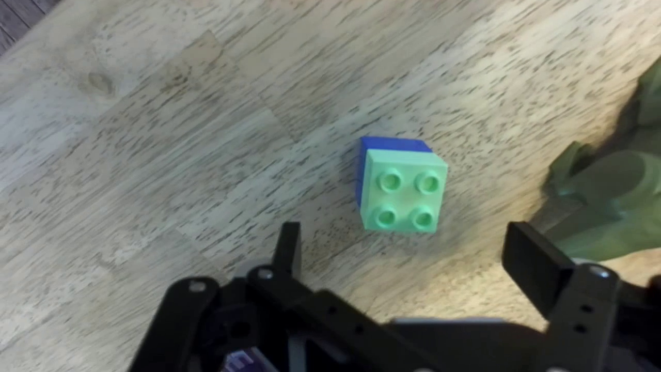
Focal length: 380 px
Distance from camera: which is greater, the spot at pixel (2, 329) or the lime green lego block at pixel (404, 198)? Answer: Farther: the spot at pixel (2, 329)
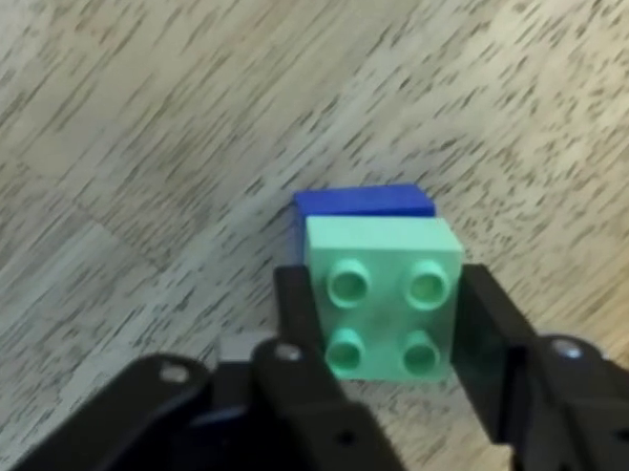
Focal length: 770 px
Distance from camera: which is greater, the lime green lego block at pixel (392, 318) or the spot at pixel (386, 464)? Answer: Farther: the lime green lego block at pixel (392, 318)
